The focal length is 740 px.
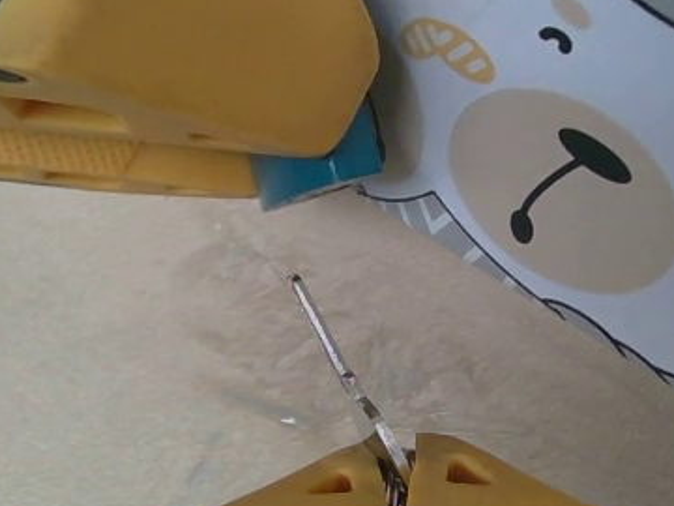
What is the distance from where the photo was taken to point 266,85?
7.3 cm

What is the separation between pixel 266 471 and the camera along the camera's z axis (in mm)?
171

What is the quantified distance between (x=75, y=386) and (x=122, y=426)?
1.8cm

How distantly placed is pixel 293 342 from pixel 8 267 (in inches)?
3.60

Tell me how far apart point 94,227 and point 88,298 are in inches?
0.91

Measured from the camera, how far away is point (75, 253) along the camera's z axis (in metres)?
0.215

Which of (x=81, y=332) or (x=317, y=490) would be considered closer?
(x=317, y=490)

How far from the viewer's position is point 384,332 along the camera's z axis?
18.0 cm

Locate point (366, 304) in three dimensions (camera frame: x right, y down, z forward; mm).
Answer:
(7, 13, 184)

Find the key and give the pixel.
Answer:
[351,373]

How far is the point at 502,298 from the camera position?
176mm

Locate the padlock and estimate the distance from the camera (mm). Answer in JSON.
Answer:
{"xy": [332, 160], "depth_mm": 88}

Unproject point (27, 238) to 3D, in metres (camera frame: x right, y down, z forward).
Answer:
(-0.090, -0.004, 0.222)

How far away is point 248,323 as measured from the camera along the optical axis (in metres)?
0.191

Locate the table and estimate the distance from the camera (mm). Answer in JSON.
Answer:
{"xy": [8, 388], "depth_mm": 200}

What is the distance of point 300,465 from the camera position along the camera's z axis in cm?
17.0

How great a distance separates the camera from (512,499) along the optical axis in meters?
0.076

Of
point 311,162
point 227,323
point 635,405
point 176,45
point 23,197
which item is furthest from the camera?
point 23,197

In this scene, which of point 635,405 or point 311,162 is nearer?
point 311,162
